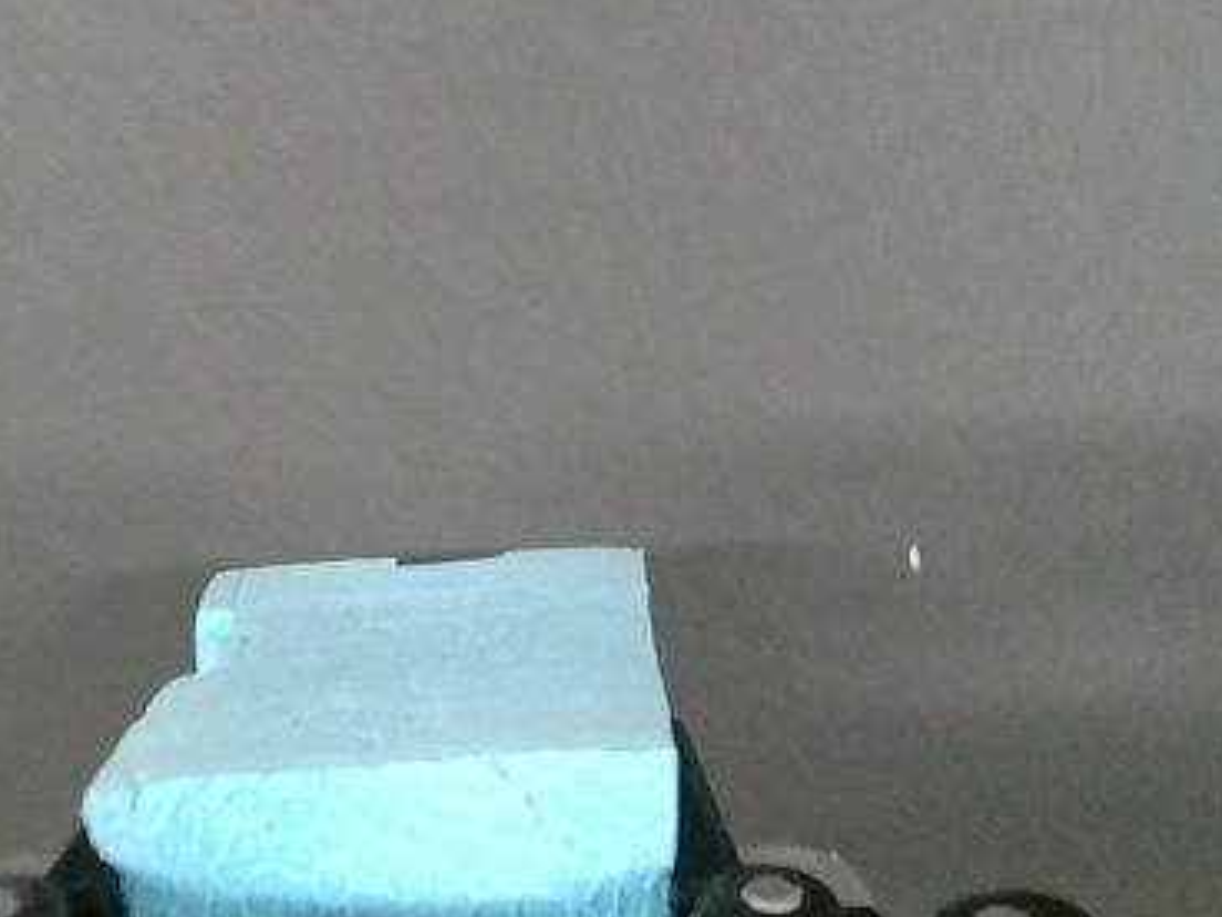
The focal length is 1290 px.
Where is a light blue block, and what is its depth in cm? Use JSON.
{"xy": [386, 828], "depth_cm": 12.3}
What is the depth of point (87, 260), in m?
0.217
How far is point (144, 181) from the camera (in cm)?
21.5
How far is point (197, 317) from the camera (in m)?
0.217
